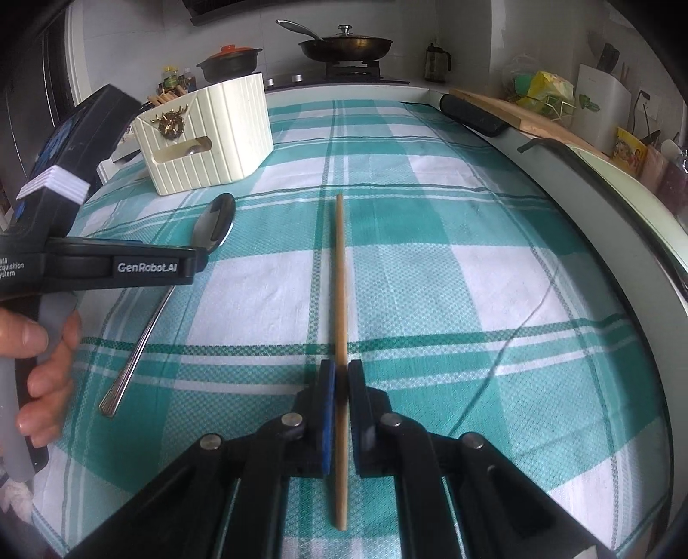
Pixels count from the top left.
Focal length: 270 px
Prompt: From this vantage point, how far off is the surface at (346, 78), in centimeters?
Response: 63.0 cm

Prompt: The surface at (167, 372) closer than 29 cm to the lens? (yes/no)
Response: yes

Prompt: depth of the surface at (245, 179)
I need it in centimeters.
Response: 28.0 cm

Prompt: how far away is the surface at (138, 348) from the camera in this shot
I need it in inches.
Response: 5.5 in

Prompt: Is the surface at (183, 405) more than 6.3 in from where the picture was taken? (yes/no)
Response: no

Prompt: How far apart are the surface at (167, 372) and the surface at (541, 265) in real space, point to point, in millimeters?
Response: 279 mm

